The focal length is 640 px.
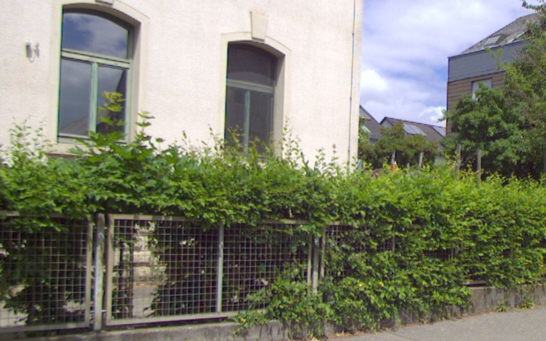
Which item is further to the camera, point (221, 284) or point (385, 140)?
point (385, 140)

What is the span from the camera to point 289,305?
21.5ft

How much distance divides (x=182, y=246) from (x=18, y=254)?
169 cm

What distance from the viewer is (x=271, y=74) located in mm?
12039

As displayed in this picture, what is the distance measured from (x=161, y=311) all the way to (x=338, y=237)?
8.22 ft

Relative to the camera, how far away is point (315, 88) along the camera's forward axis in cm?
1222

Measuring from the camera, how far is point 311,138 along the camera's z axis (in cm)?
1214

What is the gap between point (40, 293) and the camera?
6.14 m

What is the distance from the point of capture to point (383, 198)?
24.3ft

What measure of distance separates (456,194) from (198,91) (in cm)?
483

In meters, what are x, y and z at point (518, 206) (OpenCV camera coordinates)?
(3.47, 0.48, 8.67)

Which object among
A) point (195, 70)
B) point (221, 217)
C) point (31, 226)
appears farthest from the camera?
point (195, 70)

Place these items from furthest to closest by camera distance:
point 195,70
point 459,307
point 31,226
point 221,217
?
point 195,70 → point 459,307 → point 221,217 → point 31,226

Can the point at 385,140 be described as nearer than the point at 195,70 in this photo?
No

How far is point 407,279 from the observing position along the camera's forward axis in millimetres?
7459

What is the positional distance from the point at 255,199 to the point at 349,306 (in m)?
1.61

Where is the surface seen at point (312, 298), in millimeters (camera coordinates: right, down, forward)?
(427, 1323, 6759)

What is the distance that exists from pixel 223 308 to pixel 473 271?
3.70m

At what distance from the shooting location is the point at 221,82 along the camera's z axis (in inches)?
439

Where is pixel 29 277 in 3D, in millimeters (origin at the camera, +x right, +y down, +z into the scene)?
(-2256, 976, 6156)

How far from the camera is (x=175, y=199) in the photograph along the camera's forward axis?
6000mm

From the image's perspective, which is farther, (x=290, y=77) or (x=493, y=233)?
(x=290, y=77)

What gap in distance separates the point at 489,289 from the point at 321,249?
288 cm
